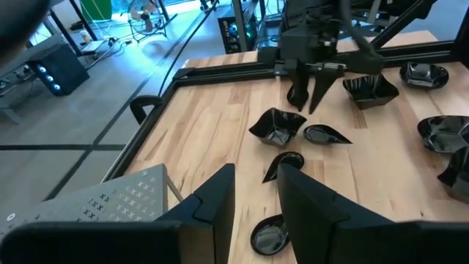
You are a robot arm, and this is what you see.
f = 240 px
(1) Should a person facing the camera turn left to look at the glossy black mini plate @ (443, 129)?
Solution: yes
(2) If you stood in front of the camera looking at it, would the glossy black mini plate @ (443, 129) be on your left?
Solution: yes
